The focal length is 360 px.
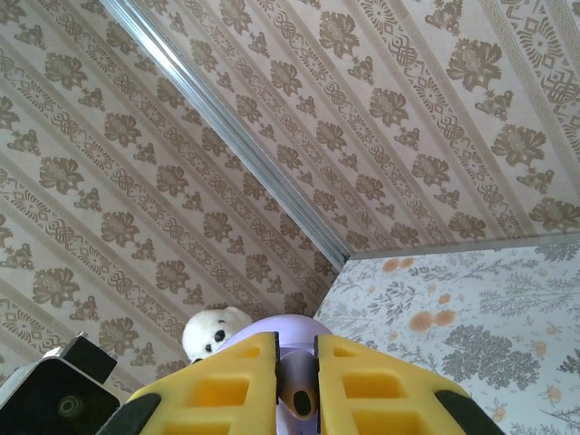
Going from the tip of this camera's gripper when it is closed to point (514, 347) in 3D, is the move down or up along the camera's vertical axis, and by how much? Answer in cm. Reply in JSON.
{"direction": "down", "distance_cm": 13.3}

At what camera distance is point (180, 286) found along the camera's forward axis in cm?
71.1

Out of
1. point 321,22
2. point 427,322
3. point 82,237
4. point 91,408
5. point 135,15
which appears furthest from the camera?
point 135,15

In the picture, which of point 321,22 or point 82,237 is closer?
point 321,22

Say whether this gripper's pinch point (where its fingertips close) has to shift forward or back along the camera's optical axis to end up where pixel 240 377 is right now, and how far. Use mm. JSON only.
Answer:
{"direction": "back", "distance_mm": 24}

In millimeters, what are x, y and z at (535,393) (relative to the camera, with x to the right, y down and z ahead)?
(276, 201, 398)

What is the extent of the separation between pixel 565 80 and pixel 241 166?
0.609m

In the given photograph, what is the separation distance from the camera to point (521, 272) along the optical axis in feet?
1.732

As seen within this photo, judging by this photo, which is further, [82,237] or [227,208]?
[227,208]

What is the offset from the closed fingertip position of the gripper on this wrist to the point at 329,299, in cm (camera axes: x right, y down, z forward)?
(8.3, 15.3, 71.8)

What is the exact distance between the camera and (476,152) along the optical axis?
21.25 inches

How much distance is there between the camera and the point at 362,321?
681 mm

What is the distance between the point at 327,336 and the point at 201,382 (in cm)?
3.2

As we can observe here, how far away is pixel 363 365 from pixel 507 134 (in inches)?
20.93

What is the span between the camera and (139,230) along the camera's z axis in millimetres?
682

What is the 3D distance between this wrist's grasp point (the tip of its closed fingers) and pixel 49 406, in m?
0.108

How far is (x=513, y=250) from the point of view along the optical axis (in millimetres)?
568

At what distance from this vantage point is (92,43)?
0.681 meters

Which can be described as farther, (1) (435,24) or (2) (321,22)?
(2) (321,22)

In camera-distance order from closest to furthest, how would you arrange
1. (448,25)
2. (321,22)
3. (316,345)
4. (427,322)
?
(316,345) → (448,25) → (321,22) → (427,322)

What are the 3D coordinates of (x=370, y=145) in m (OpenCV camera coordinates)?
(0.142, -0.131, 0.646)

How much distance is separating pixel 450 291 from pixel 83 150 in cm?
69.7

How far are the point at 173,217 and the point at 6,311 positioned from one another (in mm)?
308

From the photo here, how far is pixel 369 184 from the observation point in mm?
720

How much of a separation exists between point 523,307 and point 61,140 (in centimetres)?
79.2

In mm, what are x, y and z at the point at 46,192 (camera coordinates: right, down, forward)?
(-424, -42, 604)

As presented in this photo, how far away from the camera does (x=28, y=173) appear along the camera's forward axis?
59.3cm
